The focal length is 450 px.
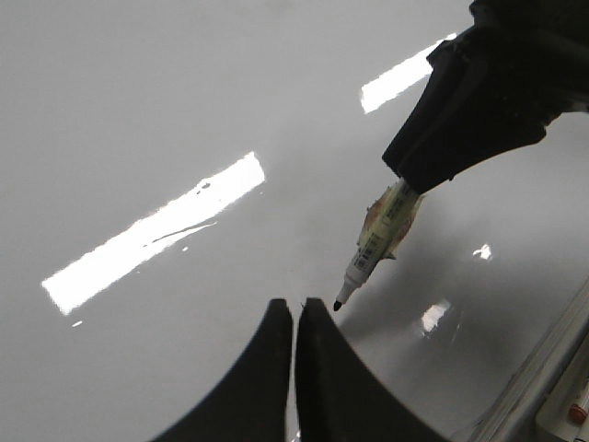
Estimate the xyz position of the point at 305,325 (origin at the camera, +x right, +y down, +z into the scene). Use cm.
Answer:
(0.2, 2.6, 9.7)

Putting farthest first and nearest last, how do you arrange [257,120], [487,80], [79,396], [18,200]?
[257,120]
[18,200]
[79,396]
[487,80]

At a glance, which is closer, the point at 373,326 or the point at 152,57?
the point at 373,326

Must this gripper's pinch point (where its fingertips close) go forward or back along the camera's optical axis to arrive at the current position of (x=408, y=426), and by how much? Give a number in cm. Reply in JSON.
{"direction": "back", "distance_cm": 5.2}

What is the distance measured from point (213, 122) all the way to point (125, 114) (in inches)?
2.62

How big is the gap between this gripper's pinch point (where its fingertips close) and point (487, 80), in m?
0.17

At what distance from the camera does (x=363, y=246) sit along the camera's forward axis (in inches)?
10.34

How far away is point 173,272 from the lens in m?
0.29

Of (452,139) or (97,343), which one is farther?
(97,343)

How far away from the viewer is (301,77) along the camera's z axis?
432 millimetres

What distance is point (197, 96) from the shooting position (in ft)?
1.25

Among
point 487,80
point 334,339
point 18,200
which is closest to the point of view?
point 334,339

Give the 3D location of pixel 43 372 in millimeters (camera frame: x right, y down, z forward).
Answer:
(-134, 91, 245)

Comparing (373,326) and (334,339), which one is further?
(373,326)

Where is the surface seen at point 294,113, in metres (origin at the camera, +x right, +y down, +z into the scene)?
(-0.001, -0.079, 0.403)

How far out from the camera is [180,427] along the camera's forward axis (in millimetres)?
62

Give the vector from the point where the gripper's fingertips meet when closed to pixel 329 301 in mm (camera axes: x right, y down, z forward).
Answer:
(24, 35, 195)

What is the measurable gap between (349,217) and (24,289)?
0.22 metres

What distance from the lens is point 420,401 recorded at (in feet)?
0.95

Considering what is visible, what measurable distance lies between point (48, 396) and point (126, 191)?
0.439 feet

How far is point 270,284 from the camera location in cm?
30.7

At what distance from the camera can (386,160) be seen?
0.25m

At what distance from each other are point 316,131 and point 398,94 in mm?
113

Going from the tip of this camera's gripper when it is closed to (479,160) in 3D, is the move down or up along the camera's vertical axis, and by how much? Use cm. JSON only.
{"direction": "up", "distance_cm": 5.4}

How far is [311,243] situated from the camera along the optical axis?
0.33 metres

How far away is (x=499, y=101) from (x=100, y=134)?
0.874 ft

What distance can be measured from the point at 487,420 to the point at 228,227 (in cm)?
21.1
